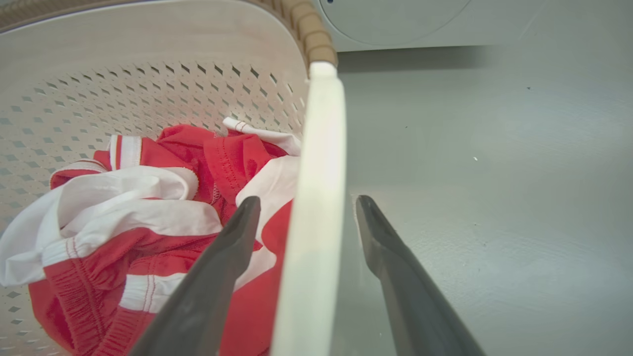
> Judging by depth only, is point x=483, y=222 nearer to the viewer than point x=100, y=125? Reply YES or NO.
YES
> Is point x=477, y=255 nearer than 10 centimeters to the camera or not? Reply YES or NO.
NO
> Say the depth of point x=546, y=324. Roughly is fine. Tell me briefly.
Approximately 14 centimeters.
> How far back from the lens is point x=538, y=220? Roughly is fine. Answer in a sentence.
It's about 16 centimeters away.
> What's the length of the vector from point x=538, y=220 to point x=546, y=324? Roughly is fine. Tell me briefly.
Just about 7 centimeters.
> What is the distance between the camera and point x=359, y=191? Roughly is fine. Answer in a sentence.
Point x=359, y=191 sits about 19 centimeters away.
